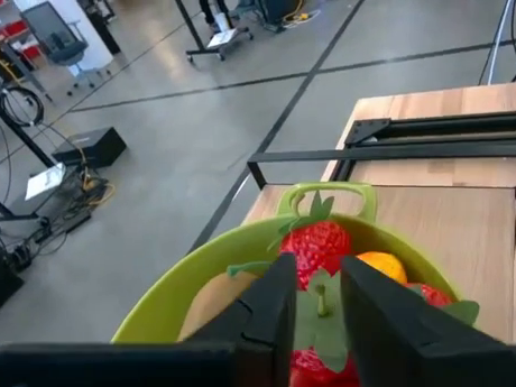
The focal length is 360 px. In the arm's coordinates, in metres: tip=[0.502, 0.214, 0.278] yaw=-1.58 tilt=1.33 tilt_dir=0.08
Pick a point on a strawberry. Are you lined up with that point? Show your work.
Strawberry: pixel (319, 337)
Going straight down, the gripper lands at: (340, 319)
Gap right in the picture ≈ -0.008 m
Gap up in the picture ≈ -0.005 m
Picture right, in the arm's axes = (cos(yaw), sin(yaw)) = (cos(-1.58), sin(-1.58)) = (-0.009, -1.000)
Picture up, in the arm's axes = (-sin(yaw), cos(yaw)) = (1.000, -0.009)
Move = gap right · picture right + gap up · picture up = -0.008 · (-0.009, -1.000) + (-0.005) · (1.000, -0.009) = (-0.005, 0.008) m
Goal = tip + move = (0.502, 0.214) + (-0.005, 0.008) = (0.497, 0.222) m
Distance to move = √((-0.005)² + 0.008²) = 0.009 m
Lined up (within 0.02 m)? 0.009 < 0.02, so yes
